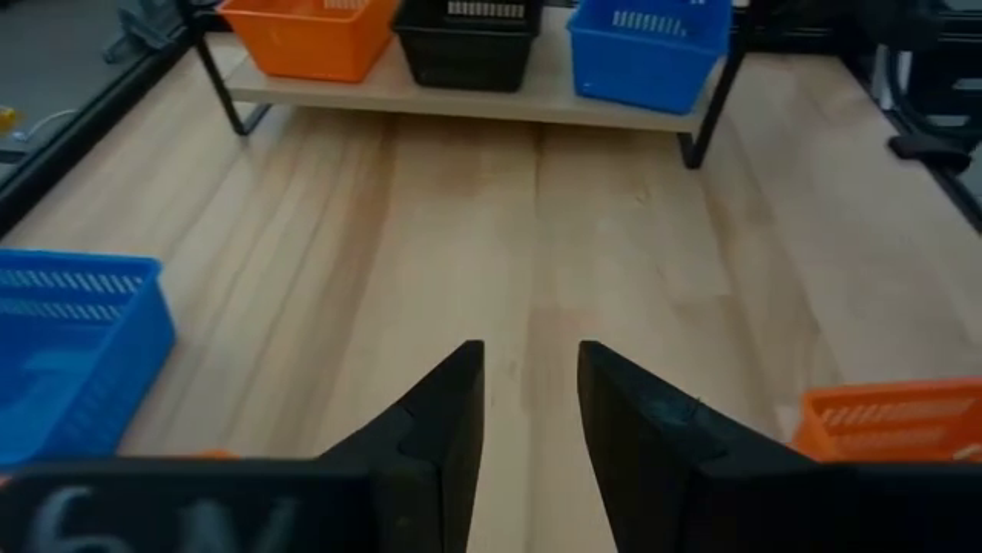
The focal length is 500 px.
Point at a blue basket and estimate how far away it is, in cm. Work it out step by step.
Pixel: (649, 43)
Edge pixels: (573, 56), (721, 56)
Size in the image = 721 − 573 = 148 px
Physical size ≈ 10.5 cm
Distance from the camera = focal length × physical size ÷ size in the image = 500 × 10.5 ÷ 148 = 35.5 cm
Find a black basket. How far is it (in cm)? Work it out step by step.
Pixel: (465, 37)
Edge pixels: (402, 46), (530, 46)
Size in the image = 530 − 402 = 128 px
Physical size ≈ 9.7 cm
Distance from the camera = focal length × physical size ÷ size in the image = 500 × 9.7 ÷ 128 = 37.9 cm
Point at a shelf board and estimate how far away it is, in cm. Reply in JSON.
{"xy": [547, 102], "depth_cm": 40.3}
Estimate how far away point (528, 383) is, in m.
0.291
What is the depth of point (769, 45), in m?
0.558
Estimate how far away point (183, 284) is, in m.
0.336
